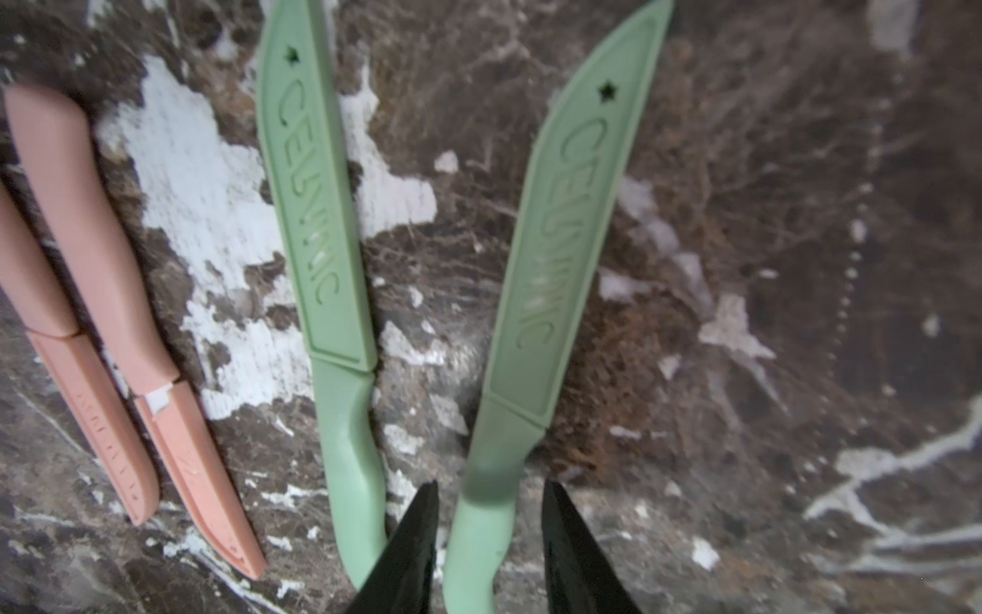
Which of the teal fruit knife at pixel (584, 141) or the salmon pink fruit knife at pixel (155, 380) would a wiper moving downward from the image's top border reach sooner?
the teal fruit knife
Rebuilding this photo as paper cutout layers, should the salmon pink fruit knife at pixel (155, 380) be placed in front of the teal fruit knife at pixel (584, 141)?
no
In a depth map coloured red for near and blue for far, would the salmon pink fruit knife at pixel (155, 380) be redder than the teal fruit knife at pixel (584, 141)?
no
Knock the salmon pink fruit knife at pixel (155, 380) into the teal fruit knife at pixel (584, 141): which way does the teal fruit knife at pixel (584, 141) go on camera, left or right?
right
